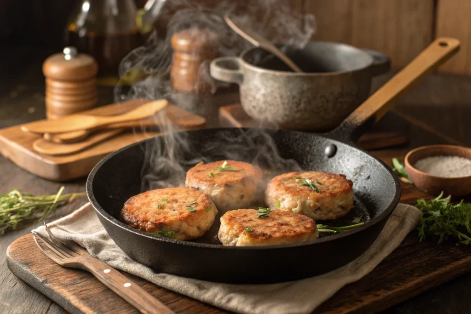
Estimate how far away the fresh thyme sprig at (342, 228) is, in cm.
87.9
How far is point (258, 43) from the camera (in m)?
1.143
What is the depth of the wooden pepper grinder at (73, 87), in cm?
117.1
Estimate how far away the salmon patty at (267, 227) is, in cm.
84.5
